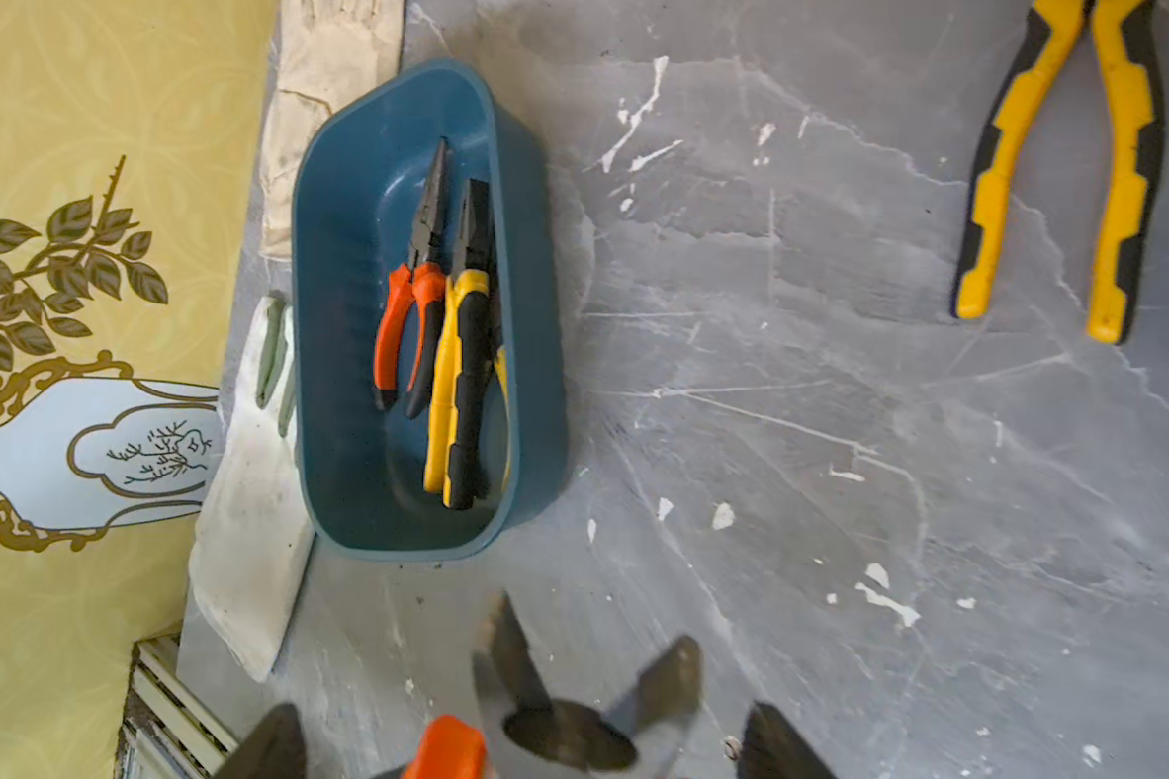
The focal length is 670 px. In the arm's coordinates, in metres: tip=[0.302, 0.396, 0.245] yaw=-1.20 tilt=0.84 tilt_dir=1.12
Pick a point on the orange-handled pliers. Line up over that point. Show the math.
Orange-handled pliers: pixel (418, 281)
Going straight down, the gripper lands at: (849, 549)
Offset right in the picture: about -0.226 m
Offset up in the picture: about 0.132 m
Picture right, in the arm's axes = (cos(yaw), sin(yaw)) = (cos(-1.20), sin(-1.20)) = (0.362, -0.932)
Picture up, in the arm's axes = (-sin(yaw), cos(yaw)) = (0.932, 0.362)
Move = offset right * picture right + offset up * picture up = -0.226 * (0.362, -0.932) + 0.132 * (0.932, 0.362) = (0.041, 0.258) m
New position = tip + move = (0.302, 0.396) + (0.041, 0.258) = (0.343, 0.654) m
Length of the move = sqrt(0.041^2 + 0.258^2) = 0.261 m
Lined up before moving (within 0.02 m)? 0.261 >= 0.02, so no
